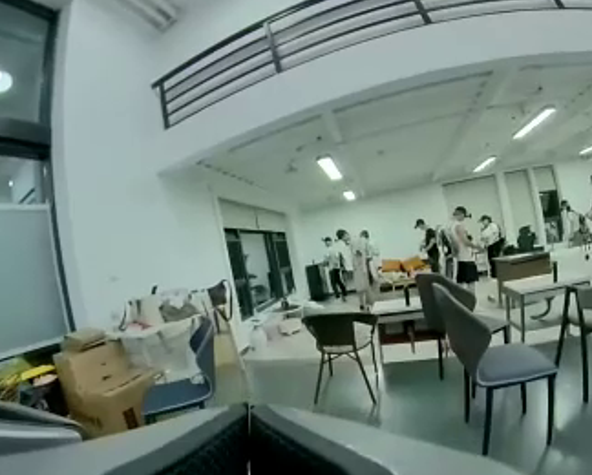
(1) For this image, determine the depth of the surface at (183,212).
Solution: 3.43 metres
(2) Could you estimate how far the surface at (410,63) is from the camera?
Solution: 2.29 metres
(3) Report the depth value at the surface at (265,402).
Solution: 1.97 metres
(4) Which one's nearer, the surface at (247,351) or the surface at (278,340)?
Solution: the surface at (247,351)
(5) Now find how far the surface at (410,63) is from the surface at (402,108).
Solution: 1.13 metres
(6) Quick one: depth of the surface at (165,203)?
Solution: 3.13 metres
